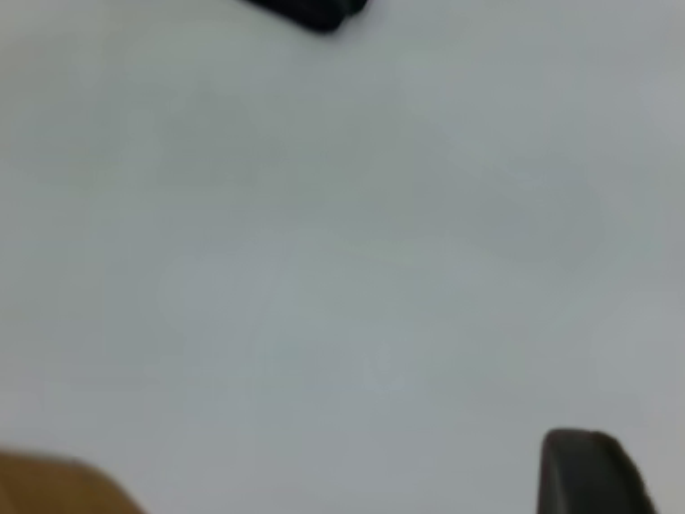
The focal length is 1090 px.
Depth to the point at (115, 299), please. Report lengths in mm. 471
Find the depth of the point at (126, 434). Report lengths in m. 0.453
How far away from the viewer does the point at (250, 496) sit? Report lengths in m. 0.446
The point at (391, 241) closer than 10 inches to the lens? No
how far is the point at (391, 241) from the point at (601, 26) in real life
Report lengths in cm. 14.7
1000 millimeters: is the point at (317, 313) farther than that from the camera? No
